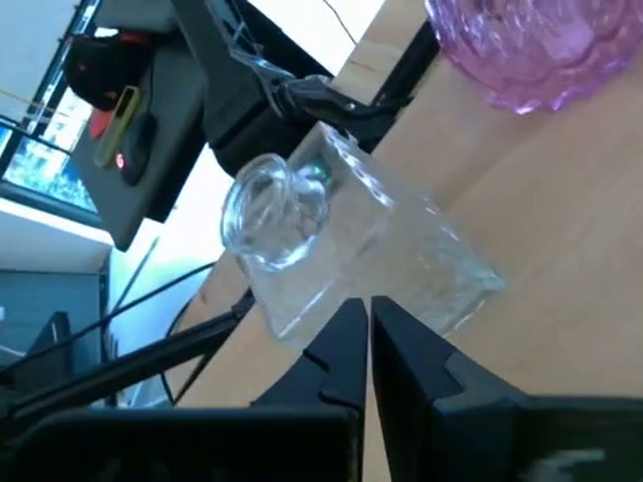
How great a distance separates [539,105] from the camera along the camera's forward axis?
16.5 cm

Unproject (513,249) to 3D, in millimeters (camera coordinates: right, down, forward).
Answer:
(69, 3, 157)

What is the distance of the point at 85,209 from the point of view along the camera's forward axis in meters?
3.11

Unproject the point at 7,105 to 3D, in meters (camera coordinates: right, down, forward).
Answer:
(-1.688, -0.730, 2.324)

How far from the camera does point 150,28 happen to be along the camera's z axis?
703mm

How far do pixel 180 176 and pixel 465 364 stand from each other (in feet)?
2.19

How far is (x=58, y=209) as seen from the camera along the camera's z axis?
301.7cm

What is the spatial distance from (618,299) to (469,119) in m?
0.10

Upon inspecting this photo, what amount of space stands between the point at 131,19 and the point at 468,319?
0.84 meters

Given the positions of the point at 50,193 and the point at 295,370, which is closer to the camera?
the point at 295,370

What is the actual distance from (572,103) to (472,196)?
0.05 m

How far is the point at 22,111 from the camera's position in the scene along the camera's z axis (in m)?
2.38

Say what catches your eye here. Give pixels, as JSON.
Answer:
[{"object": "clear glass bottle", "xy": [343, 273]}]

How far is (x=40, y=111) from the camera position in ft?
7.92

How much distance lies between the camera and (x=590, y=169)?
0.481ft

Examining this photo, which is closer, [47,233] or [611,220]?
[611,220]

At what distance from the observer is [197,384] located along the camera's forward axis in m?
0.27

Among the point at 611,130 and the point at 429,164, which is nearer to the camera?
the point at 611,130
